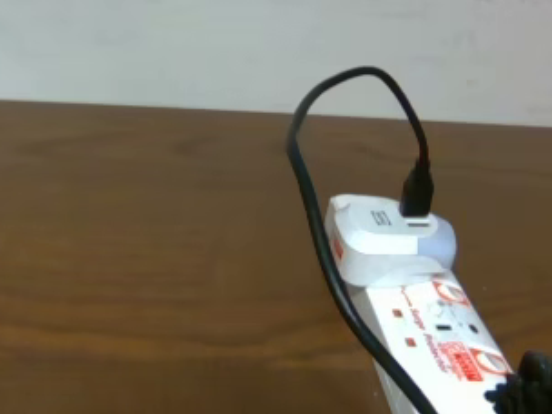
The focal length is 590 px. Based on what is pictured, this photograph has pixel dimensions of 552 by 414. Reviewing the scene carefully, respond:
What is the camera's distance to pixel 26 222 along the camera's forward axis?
40.2 centimetres

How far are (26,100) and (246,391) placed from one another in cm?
42.0

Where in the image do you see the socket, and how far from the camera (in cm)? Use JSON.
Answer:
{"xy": [442, 347], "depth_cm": 31.6}

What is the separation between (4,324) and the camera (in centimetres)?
31.8

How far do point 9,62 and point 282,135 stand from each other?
281 millimetres

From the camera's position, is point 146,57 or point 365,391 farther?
point 146,57

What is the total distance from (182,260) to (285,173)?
150 millimetres

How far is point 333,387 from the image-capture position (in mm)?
314

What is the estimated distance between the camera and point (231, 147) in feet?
1.754

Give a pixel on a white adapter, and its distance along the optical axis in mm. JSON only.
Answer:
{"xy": [387, 229], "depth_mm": 346}

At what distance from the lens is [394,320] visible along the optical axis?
0.333m

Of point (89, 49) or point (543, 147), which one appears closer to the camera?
point (89, 49)

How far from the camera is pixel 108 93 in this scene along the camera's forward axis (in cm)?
59.2

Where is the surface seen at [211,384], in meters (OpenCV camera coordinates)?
(-0.034, 0.091, 0.304)

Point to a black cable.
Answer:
(316, 226)

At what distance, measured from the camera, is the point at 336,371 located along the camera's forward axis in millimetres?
323

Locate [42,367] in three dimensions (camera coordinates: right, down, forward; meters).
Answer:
(-0.122, 0.084, 0.296)

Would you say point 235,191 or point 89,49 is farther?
point 89,49

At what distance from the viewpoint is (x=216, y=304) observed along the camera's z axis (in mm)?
357

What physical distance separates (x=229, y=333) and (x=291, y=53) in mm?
349
